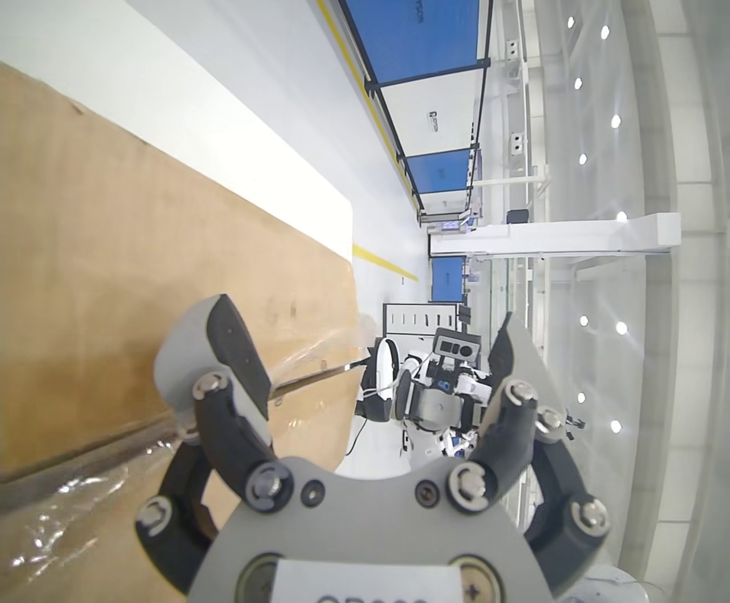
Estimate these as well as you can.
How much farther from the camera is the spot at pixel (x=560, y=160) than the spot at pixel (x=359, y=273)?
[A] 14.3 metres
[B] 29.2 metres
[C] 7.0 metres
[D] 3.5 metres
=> D
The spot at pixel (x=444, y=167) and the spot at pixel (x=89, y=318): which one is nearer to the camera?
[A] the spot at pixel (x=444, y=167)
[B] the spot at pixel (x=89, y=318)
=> B
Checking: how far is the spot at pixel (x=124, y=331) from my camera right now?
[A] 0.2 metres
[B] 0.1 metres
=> B
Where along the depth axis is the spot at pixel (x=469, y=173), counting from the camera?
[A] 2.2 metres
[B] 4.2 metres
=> B
